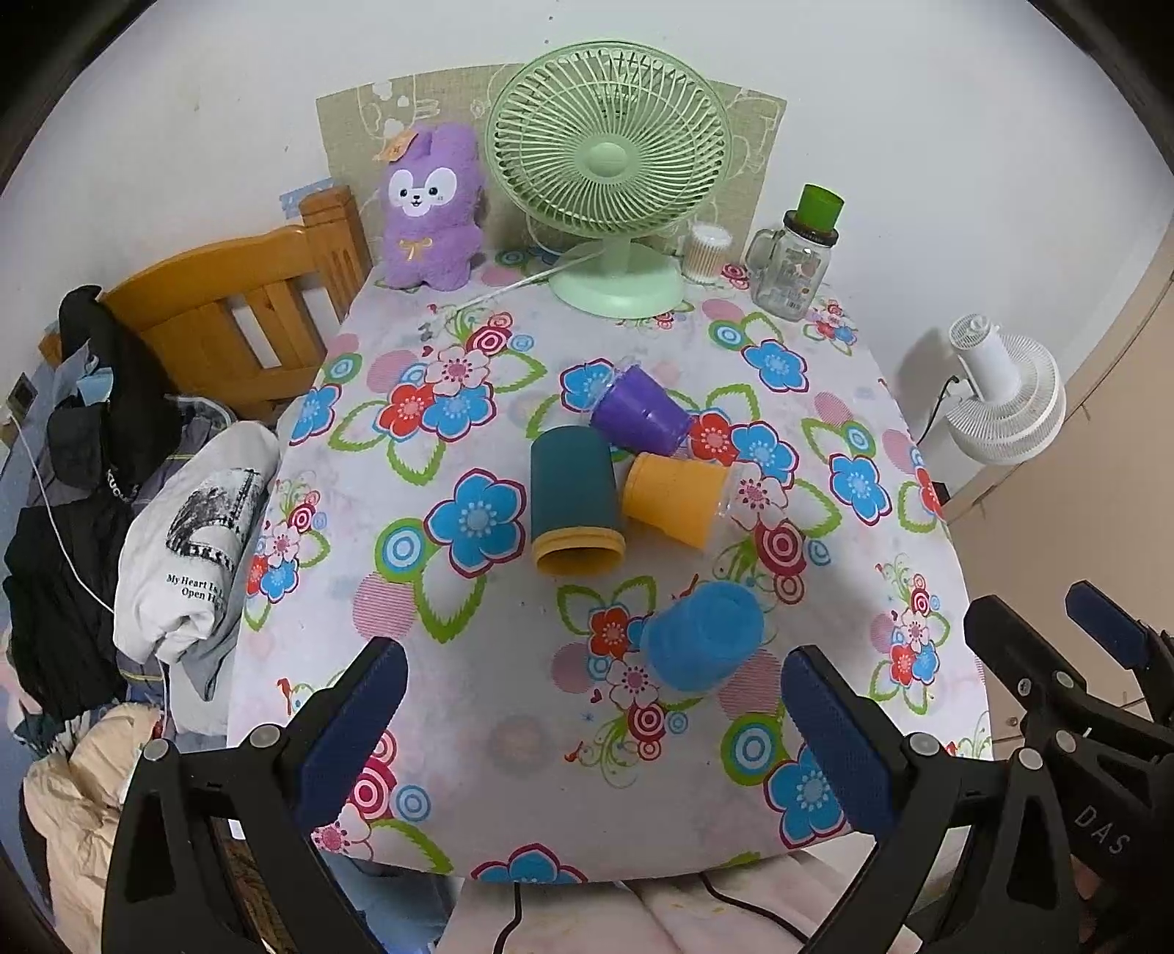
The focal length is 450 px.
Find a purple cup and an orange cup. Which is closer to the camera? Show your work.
Purple cup: pixel (639, 409), depth: about 35.8 cm
Orange cup: pixel (671, 497), depth: about 32.5 cm
Compare the depths: 32.5 < 35.8
Answer: orange cup
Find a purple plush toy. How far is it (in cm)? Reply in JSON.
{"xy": [429, 208], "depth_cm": 42.1}
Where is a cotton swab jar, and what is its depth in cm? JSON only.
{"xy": [707, 253], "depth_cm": 51.0}
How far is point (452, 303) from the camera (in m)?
0.50
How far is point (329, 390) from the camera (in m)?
0.43
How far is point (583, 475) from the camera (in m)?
0.33
